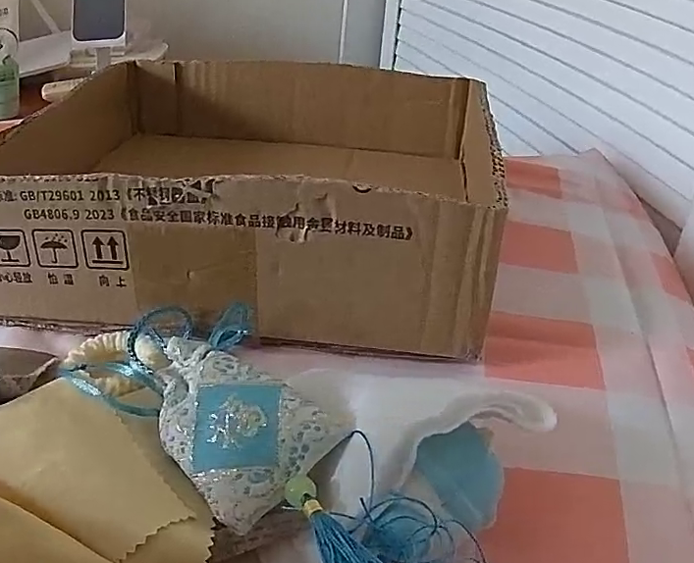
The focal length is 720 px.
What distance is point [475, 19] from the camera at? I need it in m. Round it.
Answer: ~0.84 m
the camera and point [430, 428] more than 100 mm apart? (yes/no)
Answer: Yes
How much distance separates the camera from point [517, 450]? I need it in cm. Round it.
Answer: ~28 cm
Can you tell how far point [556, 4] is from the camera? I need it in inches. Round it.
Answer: ~26 in
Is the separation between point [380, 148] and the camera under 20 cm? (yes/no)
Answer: No
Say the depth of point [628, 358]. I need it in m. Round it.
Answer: ~0.34 m
